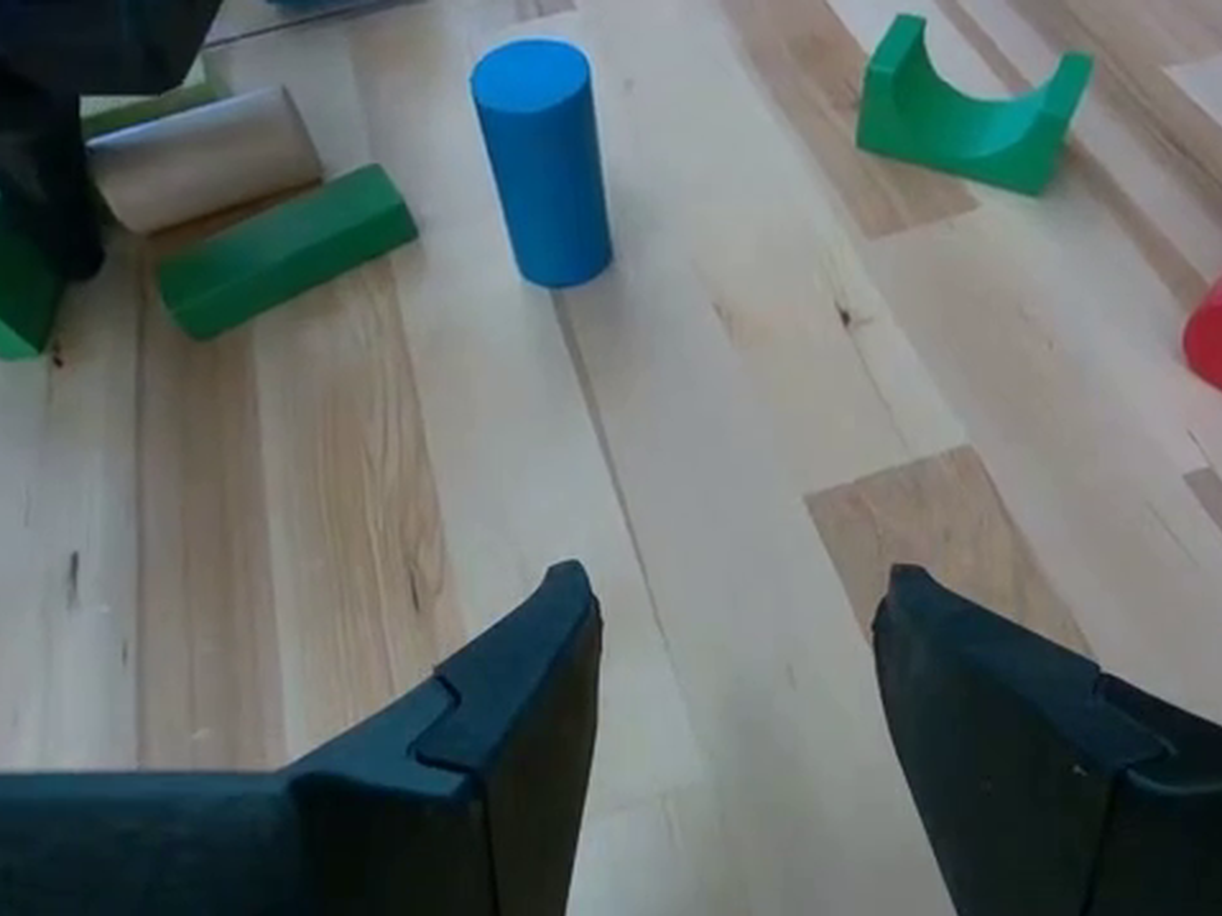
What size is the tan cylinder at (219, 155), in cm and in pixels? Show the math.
Real size: about 6.5 cm
Endpoints: (102, 191), (307, 129)
Size in the image = sqrt((307 - 102)^2 + (191 - 129)^2) = 214 px
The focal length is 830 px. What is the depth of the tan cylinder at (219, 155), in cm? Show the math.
Depth = focal length * real size / size in the image = 830 * 6.5 / 214 = 25.2 cm
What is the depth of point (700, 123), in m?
0.28
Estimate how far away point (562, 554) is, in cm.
20.2
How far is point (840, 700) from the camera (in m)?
0.18
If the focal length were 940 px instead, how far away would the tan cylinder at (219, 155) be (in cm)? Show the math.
Depth = focal length * real size / size in the image = 940 * 6.5 / 214 = 28.6 cm
